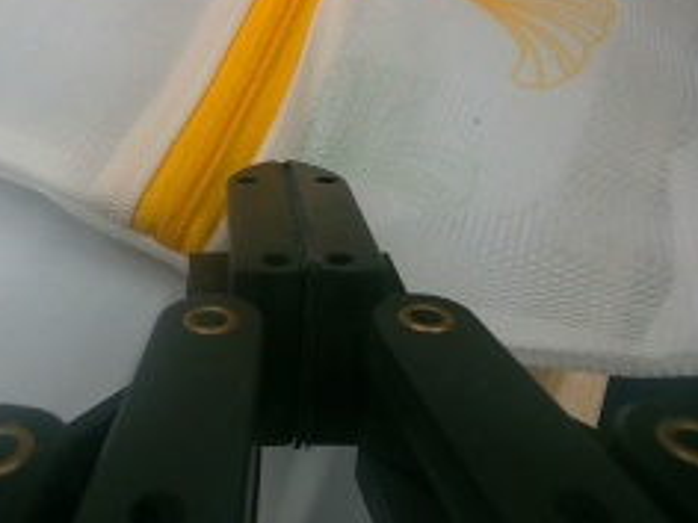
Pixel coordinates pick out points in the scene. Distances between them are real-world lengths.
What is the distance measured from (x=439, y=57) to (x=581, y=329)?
60 millimetres

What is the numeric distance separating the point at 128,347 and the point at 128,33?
6.4 cm

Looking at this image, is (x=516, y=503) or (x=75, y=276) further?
(x=75, y=276)

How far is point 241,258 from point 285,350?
13mm

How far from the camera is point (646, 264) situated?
0.107 meters

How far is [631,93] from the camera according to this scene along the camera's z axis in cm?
13.0

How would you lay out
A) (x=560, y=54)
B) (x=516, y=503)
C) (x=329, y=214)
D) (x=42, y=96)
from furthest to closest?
(x=560, y=54), (x=42, y=96), (x=329, y=214), (x=516, y=503)

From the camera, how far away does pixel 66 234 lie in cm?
10.4

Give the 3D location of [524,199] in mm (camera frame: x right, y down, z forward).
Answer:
(30, -11, 118)

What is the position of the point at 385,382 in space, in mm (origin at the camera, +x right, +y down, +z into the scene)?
(4, 13, 70)

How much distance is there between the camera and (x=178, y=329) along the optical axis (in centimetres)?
6.9

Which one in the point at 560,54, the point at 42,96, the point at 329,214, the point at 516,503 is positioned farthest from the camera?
the point at 560,54

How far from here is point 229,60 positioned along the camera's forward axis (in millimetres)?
120

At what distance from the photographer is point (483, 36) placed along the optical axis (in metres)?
0.133

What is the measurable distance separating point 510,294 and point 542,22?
65mm

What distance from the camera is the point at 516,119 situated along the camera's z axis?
0.125 metres

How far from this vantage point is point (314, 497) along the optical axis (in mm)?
92

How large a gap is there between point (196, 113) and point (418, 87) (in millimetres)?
43

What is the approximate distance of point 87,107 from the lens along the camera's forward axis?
11.2cm

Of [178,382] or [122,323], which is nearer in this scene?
[178,382]

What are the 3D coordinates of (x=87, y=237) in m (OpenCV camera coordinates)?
(-0.045, -0.004, 0.105)

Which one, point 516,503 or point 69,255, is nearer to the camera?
point 516,503

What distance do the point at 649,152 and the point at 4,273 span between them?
0.379 feet
